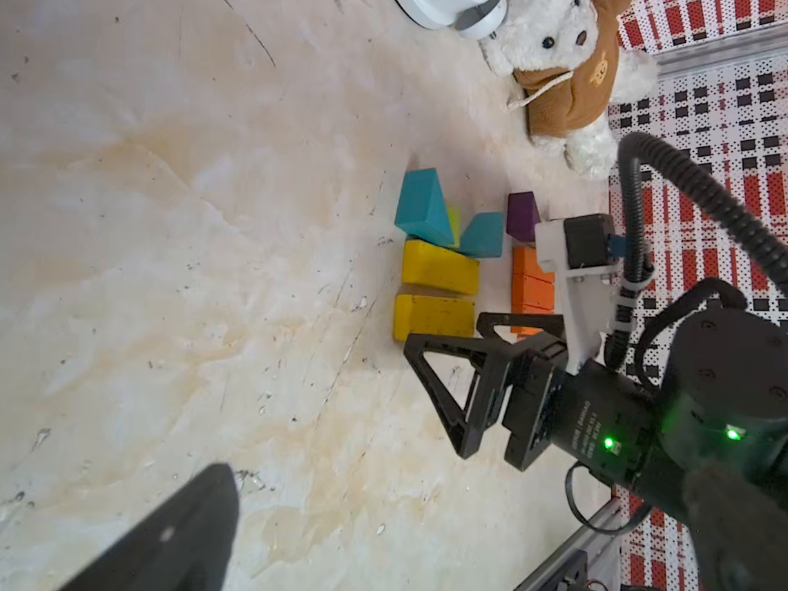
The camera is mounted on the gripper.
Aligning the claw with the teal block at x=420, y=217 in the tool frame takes 2.9 cm to the left and 5.8 cm down.
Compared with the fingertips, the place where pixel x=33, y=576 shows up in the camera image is lower.
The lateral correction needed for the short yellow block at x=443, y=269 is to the left.
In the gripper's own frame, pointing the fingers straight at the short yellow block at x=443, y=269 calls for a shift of 1.4 cm to the left and 10.6 cm down.
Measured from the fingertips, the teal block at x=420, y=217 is 24.7 cm away.
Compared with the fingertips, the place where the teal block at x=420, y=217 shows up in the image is higher.
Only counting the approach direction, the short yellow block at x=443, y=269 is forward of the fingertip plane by 25.2 cm.
